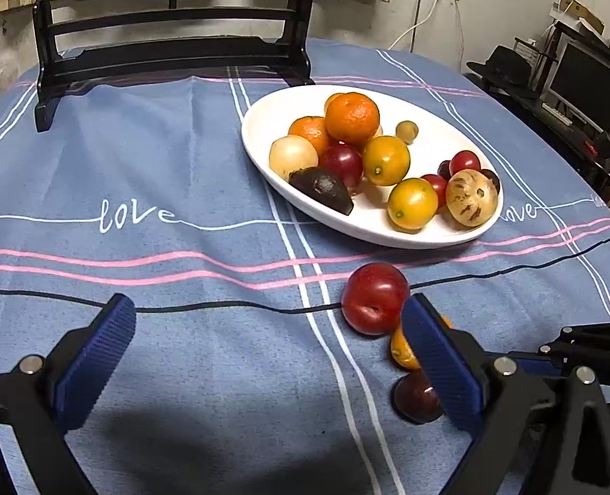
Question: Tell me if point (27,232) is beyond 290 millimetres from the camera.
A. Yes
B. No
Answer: B

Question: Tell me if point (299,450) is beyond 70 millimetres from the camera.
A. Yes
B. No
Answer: A

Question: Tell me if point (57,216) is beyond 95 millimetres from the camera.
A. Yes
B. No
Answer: A

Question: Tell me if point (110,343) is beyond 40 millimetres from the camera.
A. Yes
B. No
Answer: A

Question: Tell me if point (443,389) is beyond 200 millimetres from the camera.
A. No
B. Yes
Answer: A

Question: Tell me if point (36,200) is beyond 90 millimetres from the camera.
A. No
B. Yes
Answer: B

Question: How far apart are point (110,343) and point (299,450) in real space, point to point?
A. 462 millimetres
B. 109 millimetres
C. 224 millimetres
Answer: B

